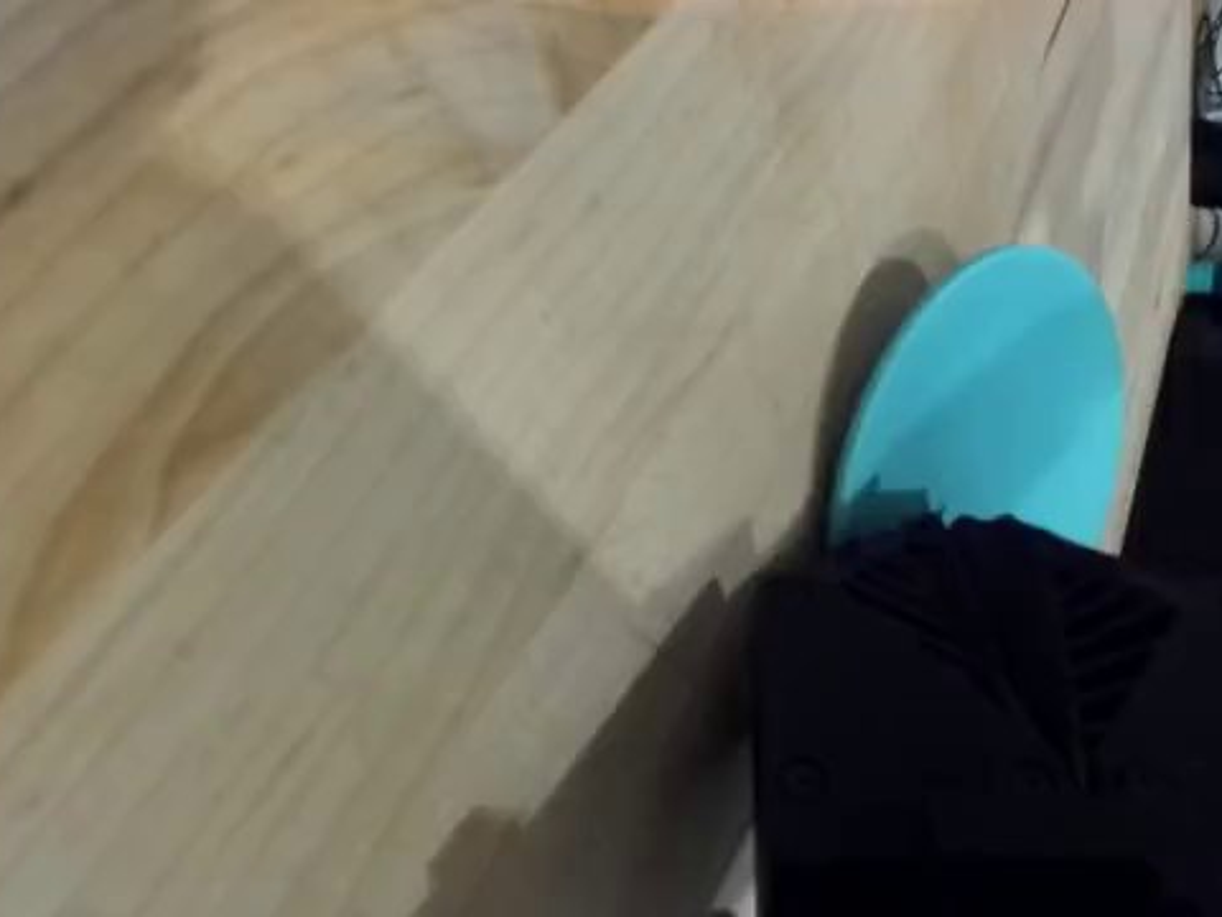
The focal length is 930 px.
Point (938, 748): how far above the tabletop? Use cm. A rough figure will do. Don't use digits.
five centimetres
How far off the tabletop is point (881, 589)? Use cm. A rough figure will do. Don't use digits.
three centimetres
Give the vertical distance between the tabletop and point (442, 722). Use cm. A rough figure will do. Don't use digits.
zero centimetres
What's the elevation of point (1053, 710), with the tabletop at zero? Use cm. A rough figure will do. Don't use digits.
six centimetres
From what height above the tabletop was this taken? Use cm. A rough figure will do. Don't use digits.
eight centimetres
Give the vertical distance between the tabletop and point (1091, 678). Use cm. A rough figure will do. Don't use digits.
six centimetres
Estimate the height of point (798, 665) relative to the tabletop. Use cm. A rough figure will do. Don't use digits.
three centimetres
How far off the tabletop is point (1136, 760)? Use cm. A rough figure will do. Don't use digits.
seven centimetres
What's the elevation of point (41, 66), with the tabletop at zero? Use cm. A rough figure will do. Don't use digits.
zero centimetres
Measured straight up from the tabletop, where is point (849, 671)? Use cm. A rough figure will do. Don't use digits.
four centimetres
